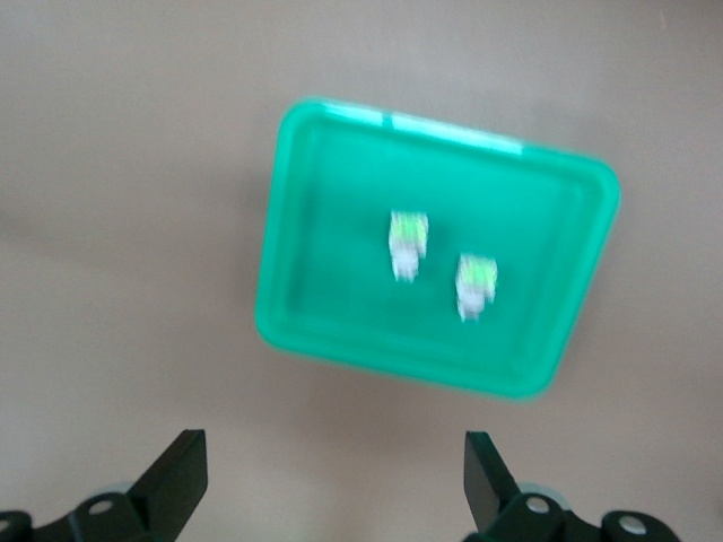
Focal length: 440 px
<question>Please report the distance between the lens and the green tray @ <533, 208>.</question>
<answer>17.7 inches.</answer>
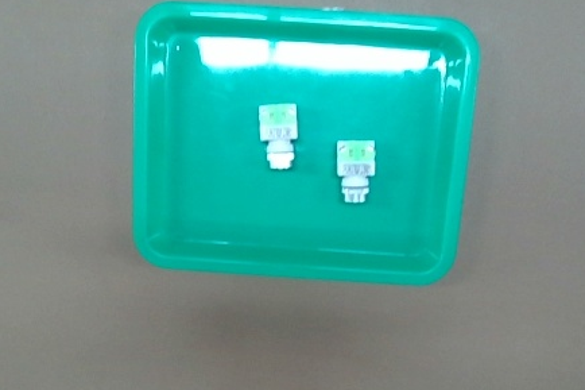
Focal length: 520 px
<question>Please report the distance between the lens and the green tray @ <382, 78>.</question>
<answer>20.8 inches.</answer>
